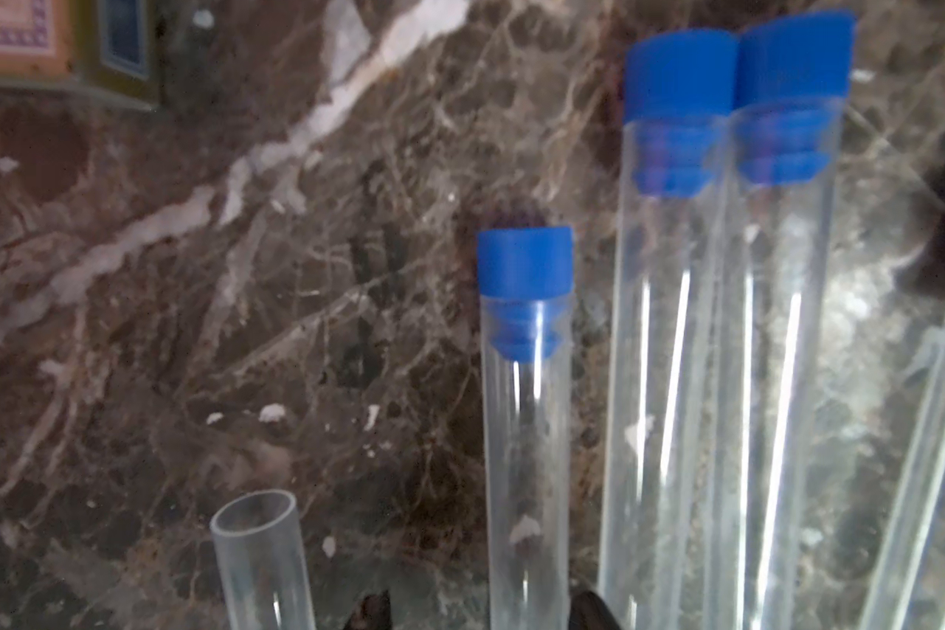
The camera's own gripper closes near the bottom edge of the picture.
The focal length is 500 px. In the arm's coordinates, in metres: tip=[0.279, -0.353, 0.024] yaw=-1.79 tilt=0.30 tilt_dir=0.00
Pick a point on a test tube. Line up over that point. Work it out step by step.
Test tube: at (527, 457)
Spot straight below the gripper: (476, 586)
Gap right in the image ≈ 0.009 m
Gap up in the image ≈ 0.028 m
Image right, in the arm's axes = (cos(yaw), sin(yaw)) = (cos(-1.79), sin(-1.79)) = (-0.217, -0.976)
Image up, in the arm's axes = (-sin(yaw), cos(yaw)) = (0.976, -0.217)
Move = gap right * image right + gap up * image up = 0.009 * (-0.217, -0.976) + 0.028 * (0.976, -0.217) = (0.025, -0.015) m
New position = tip + move = (0.279, -0.353) + (0.025, -0.015) = (0.304, -0.368) m
Length of the move = sqrt(0.025^2 + (-0.015)^2) = 0.029 m
Already lined up (within 0.02 m)? 0.029 >= 0.02, so no
